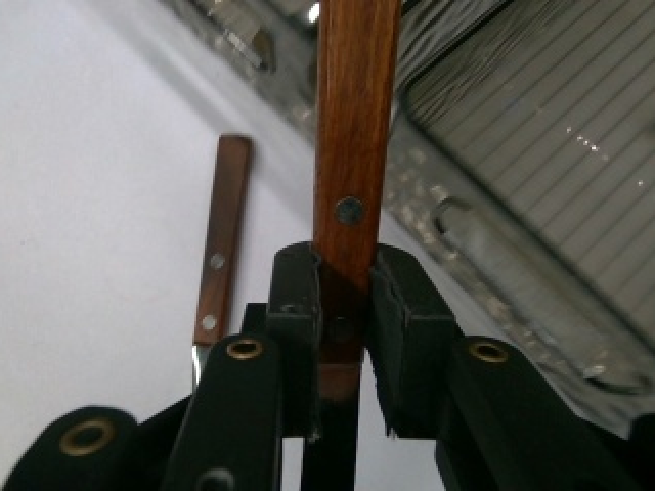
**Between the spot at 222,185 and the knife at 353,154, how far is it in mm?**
127 millimetres

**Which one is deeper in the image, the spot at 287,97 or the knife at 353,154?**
the spot at 287,97

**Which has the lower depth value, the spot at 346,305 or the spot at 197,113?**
the spot at 346,305

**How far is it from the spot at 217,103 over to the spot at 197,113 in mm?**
11 millimetres

